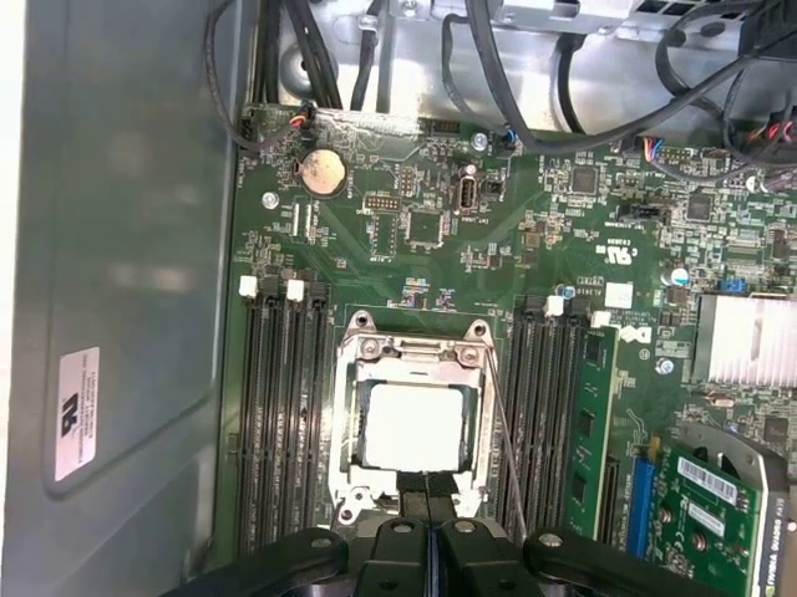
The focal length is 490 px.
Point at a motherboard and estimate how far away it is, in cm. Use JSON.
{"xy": [430, 273], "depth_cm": 23.5}
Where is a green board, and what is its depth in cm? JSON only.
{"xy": [389, 248], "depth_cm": 23.4}
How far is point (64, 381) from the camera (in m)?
0.115
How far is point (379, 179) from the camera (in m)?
0.232
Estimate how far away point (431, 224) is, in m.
0.234
